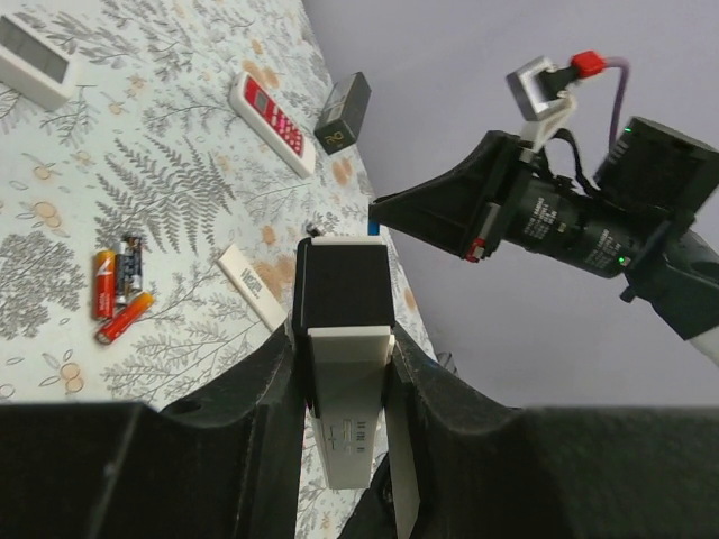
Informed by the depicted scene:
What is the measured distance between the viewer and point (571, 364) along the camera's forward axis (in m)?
0.736

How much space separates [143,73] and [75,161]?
0.392 ft

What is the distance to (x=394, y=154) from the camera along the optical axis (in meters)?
0.765

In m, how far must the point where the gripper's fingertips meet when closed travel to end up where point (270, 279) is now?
0.285

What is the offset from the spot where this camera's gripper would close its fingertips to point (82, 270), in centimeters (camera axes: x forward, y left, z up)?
(11.5, 16.1, 2.0)

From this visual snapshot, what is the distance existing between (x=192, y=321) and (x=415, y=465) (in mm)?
284

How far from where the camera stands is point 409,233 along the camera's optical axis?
0.368m

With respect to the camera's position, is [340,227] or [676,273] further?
[340,227]

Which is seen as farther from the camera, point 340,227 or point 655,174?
point 340,227

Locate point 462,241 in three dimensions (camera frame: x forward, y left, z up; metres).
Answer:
(0.353, -0.089, 0.025)

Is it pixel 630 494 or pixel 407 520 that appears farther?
pixel 407 520

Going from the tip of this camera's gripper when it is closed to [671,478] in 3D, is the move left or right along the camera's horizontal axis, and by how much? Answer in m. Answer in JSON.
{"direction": "right", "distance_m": 0.024}

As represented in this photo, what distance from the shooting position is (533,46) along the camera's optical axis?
65.6 cm

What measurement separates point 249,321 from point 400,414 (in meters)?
0.305

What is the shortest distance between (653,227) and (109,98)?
0.418 m

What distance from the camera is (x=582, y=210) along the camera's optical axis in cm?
33.6

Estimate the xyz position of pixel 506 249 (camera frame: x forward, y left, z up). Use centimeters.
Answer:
(73.6, -26.0, 4.0)

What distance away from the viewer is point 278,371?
9.5 cm

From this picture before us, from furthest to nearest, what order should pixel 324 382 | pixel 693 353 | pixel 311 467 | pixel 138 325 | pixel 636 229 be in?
1. pixel 693 353
2. pixel 311 467
3. pixel 636 229
4. pixel 138 325
5. pixel 324 382

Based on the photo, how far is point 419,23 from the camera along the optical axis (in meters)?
0.709

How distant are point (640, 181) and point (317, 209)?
13.65 inches

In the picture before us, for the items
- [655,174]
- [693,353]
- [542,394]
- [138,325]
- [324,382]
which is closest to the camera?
[324,382]

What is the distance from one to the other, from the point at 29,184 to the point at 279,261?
0.228 m

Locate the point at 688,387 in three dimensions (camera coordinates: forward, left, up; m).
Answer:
(0.677, -0.525, -0.178)

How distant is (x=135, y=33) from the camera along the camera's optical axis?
36.5cm

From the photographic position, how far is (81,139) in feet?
0.954

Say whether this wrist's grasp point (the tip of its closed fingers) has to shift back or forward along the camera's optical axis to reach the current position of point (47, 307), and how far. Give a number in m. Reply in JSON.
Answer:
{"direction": "forward", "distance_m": 0.091}
